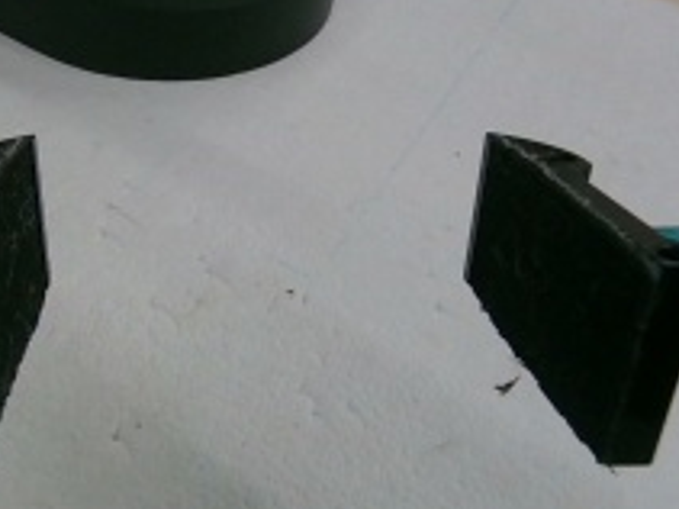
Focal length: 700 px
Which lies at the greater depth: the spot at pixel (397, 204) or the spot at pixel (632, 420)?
The spot at pixel (397, 204).

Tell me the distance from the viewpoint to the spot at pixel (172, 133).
23.1cm.

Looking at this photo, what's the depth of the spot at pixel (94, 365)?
16.9cm.

